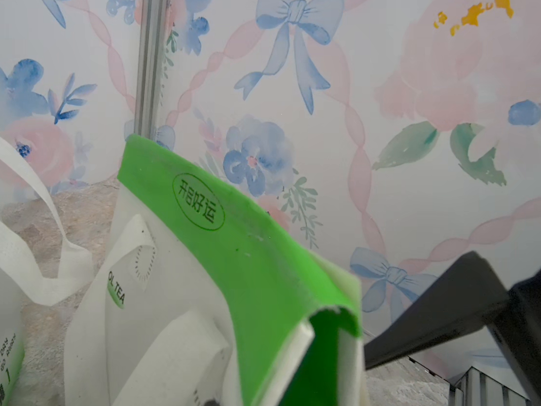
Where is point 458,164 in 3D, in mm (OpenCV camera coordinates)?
(240, -44, 473)

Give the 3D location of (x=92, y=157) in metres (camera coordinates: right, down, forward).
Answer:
(-0.367, -0.087, 0.634)

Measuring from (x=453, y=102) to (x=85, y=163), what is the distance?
62.4 centimetres

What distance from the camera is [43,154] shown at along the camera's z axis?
0.540 m

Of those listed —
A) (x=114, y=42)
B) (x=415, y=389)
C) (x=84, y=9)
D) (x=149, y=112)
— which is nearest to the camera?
(x=415, y=389)

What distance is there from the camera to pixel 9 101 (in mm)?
464

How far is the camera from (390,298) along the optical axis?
1.840 feet

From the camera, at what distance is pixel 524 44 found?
41.7 centimetres

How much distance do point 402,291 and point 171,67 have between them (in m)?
0.570

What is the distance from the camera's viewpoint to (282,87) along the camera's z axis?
558mm

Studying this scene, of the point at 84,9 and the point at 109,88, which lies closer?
the point at 84,9

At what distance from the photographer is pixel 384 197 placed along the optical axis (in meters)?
0.525

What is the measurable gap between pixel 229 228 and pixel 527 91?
0.453m

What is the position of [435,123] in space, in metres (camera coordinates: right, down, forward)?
(0.210, -0.094, 0.473)

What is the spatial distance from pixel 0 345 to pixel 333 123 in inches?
19.32

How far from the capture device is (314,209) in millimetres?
584

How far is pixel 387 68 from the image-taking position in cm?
48.2

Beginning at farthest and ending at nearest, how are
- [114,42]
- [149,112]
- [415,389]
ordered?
1. [149,112]
2. [114,42]
3. [415,389]

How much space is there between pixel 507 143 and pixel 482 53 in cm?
10.3

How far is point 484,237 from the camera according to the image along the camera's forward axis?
0.480 metres

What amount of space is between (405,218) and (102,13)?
589 millimetres

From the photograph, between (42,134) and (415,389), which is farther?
(42,134)

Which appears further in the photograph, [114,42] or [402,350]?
[114,42]
